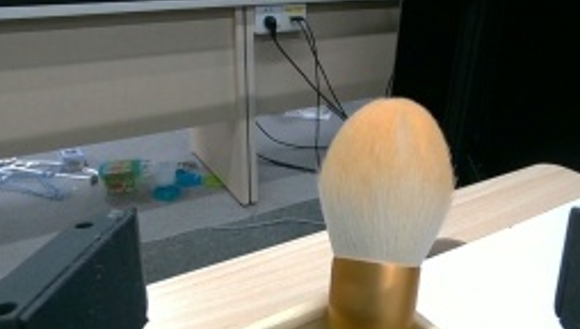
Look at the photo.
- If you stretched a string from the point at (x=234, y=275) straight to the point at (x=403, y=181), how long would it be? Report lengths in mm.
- Best guess: 272 millimeters.
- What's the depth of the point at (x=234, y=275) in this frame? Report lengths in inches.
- Somewhere near 15.3 inches.
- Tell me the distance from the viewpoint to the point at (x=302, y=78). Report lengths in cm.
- The depth is 167.9 centimeters.
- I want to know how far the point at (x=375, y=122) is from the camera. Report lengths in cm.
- 15.1 centimeters, roughly.
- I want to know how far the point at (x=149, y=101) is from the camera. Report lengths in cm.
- The depth is 148.5 centimeters.
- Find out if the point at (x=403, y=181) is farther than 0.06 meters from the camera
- Yes.
